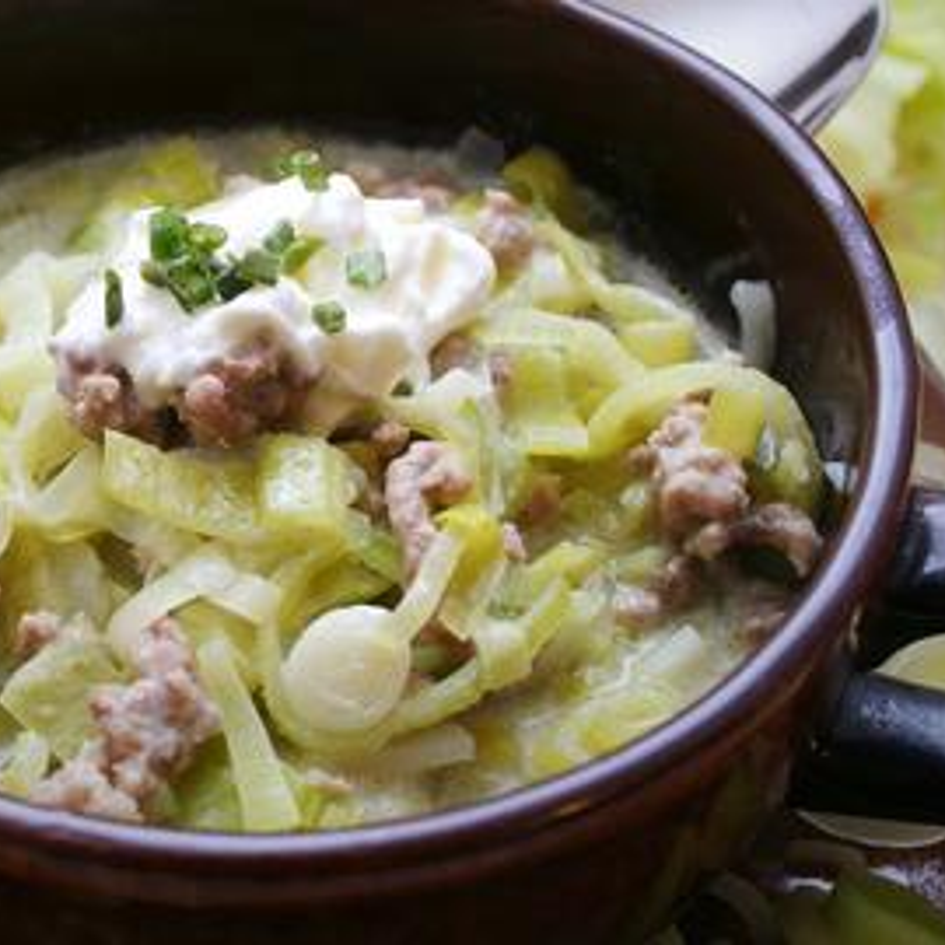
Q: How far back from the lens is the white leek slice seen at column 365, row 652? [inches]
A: 11.8 inches
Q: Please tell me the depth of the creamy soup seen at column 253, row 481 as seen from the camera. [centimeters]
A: 31.7 centimeters
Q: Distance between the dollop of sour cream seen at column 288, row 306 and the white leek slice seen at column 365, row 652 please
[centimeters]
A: 3.9 centimeters
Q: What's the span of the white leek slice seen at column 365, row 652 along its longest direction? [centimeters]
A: 2.1 centimeters
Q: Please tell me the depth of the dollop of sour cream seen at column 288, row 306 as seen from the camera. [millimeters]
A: 321 millimeters
